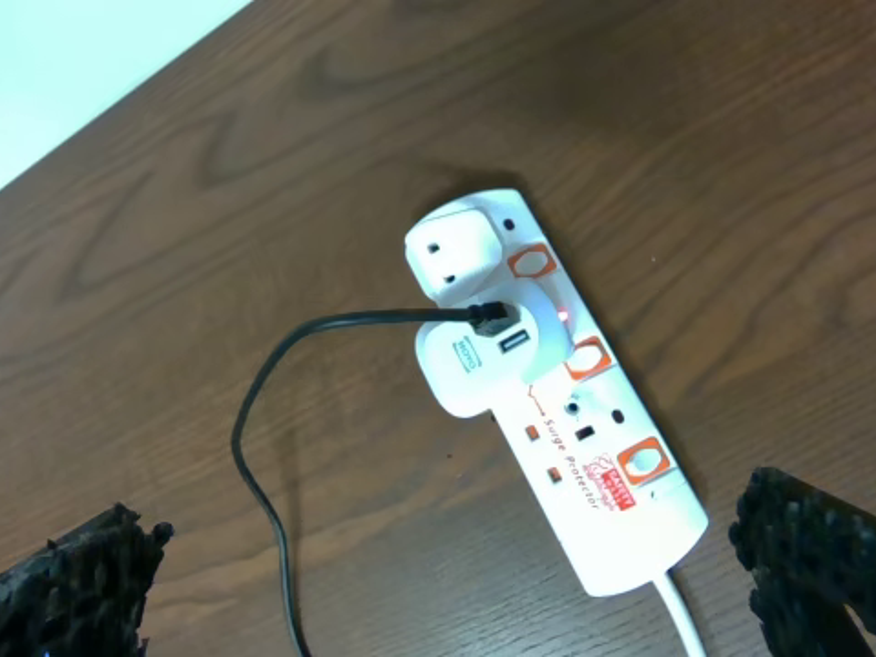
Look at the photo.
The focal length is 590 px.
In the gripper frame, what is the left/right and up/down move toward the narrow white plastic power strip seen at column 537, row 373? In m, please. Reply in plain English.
In the gripper's own frame, pointing the fingers straight at the narrow white plastic power strip seen at column 537, row 373 calls for a shift of 0.05 m to the right and 0.06 m down.
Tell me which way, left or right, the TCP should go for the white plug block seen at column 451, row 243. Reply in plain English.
Compared with the jaws, the white plug block seen at column 451, row 243 is off to the right.
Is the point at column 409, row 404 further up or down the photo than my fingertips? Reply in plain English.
The point at column 409, row 404 is further up in the photo.
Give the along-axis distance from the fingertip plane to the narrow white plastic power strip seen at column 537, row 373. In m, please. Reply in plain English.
Ignoring sideways offset, the narrow white plastic power strip seen at column 537, row 373 is ahead of the fingertips along the gripper's axis by 0.16 m.
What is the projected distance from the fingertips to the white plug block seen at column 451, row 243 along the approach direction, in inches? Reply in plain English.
Depth-wise, along the approach, the white plug block seen at column 451, row 243 lies in front of the fingers by 9 in.
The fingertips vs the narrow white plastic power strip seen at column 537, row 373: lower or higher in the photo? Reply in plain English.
The fingertips are lower in the photo.
